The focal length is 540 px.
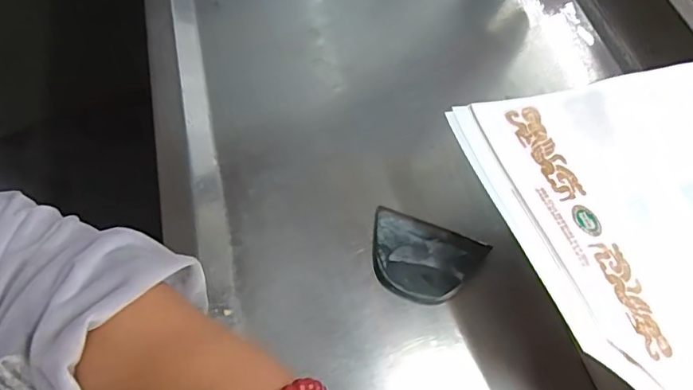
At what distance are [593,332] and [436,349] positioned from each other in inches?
4.08

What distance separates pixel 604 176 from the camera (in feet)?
1.193

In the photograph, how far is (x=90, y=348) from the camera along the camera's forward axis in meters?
0.258

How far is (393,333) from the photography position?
0.359 meters

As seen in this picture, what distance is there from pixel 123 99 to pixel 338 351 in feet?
4.168

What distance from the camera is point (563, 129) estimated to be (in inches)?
14.55

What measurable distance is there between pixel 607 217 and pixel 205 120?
322 mm

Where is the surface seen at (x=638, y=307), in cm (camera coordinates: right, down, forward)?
(16.7, 6.4, 30.8)

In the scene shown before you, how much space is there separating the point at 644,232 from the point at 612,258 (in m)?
0.047

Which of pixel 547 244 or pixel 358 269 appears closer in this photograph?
pixel 547 244

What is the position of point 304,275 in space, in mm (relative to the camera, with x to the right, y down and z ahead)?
(-29, 56, 372)

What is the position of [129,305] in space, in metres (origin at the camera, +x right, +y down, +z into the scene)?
(-0.106, 0.054, 0.262)

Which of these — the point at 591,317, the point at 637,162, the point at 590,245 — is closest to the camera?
the point at 591,317

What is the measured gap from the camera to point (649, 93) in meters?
0.392

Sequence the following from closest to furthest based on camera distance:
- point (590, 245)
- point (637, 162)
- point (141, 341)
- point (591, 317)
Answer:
point (141, 341) < point (591, 317) < point (590, 245) < point (637, 162)

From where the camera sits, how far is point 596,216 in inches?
13.31

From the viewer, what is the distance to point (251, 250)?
37.9cm

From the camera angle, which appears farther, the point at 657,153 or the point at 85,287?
the point at 657,153

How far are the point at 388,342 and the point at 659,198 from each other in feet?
0.680

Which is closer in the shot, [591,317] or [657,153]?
[591,317]

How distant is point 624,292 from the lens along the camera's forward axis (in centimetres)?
31.0

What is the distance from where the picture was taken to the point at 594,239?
32.5cm

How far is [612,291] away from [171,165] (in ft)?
1.191
